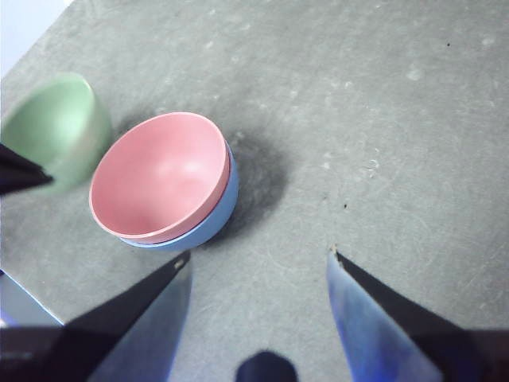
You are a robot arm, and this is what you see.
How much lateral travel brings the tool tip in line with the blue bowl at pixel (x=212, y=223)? left: 1.8 in
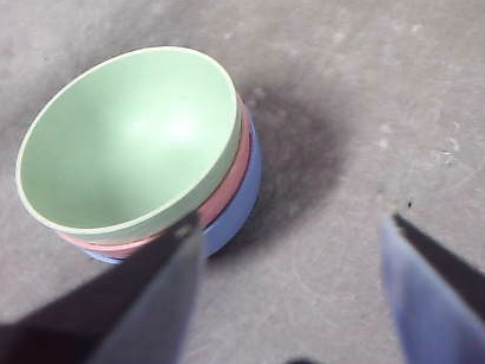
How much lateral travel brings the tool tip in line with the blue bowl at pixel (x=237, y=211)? left: 1.4 in
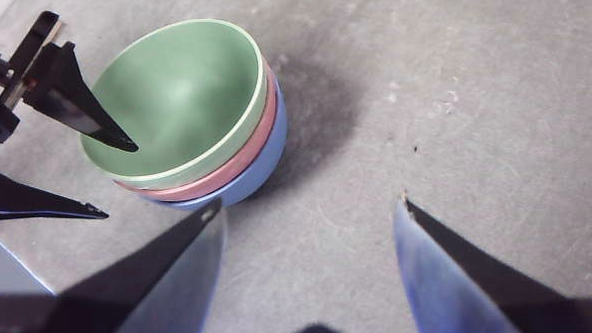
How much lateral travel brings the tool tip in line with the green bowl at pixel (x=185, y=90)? left: 4.5 in
